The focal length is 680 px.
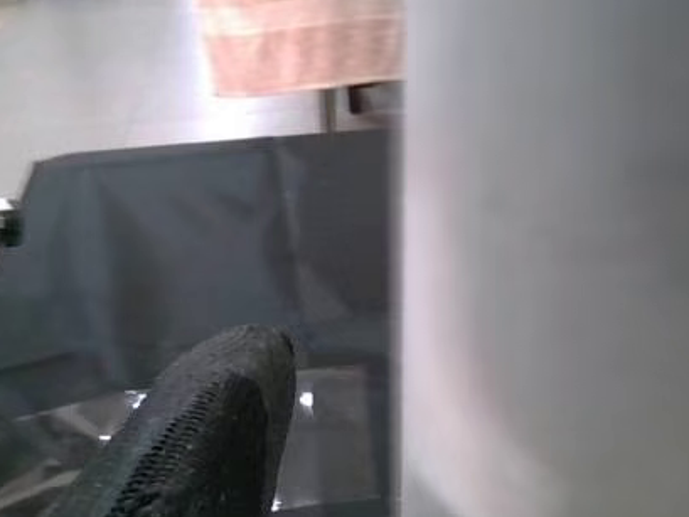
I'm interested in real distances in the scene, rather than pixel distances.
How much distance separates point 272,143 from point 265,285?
0.413ft

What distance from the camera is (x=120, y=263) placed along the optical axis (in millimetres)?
347

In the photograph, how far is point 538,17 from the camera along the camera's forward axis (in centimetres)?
4.1

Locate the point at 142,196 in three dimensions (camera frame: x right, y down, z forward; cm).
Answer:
(-11.1, -3.4, 38.8)

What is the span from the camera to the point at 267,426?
0.270ft

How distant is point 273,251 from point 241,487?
27.4cm

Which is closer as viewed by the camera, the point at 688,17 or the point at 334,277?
the point at 688,17

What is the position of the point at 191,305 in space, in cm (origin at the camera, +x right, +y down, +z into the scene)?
(-7.0, 2.2, 32.1)

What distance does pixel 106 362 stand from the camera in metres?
0.30

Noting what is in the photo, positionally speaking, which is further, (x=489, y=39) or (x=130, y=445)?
(x=130, y=445)

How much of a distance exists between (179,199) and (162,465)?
330 millimetres

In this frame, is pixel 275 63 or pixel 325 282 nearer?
pixel 325 282

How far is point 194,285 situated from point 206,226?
0.149 ft

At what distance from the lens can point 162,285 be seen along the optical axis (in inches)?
13.07

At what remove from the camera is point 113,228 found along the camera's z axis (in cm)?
36.9

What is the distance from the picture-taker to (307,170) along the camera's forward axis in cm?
39.7

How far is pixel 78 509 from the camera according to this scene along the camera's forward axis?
0.06 metres

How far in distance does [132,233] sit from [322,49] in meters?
0.64

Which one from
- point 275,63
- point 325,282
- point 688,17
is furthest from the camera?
point 275,63

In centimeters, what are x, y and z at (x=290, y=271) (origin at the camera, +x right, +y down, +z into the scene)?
(-2.6, 0.7, 33.2)

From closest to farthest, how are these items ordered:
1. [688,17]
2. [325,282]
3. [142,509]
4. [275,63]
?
[688,17]
[142,509]
[325,282]
[275,63]

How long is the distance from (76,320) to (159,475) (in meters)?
0.27

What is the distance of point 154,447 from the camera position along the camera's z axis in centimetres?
6.9
